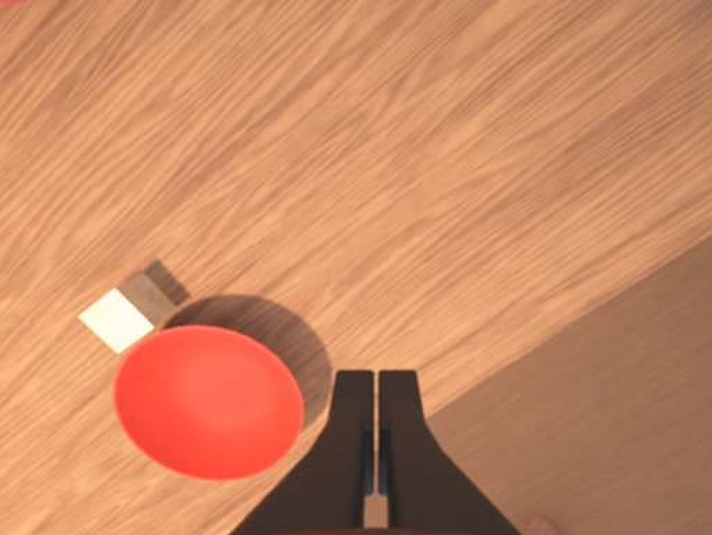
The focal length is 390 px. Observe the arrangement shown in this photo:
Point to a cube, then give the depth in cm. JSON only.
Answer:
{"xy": [127, 312], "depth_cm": 36.0}

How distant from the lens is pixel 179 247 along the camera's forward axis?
38.9 centimetres

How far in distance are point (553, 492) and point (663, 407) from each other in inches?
18.36

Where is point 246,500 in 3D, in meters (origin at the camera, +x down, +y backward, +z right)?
(0.291, -0.484, -0.136)

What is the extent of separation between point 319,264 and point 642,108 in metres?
0.324

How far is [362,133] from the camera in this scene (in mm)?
354

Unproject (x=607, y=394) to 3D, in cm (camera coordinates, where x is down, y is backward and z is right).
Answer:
(40.4, -118.3, 79.8)

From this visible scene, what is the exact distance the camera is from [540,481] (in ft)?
4.237

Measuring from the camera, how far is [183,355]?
16.39 inches

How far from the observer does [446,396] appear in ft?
1.420

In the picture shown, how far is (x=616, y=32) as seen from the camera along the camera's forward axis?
0.325m

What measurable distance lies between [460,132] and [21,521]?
2.254 ft

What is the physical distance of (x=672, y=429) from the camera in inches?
47.93

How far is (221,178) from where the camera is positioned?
36.9cm

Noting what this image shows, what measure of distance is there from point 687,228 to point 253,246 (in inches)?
16.67

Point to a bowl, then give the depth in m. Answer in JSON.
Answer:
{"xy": [207, 402], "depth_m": 0.437}
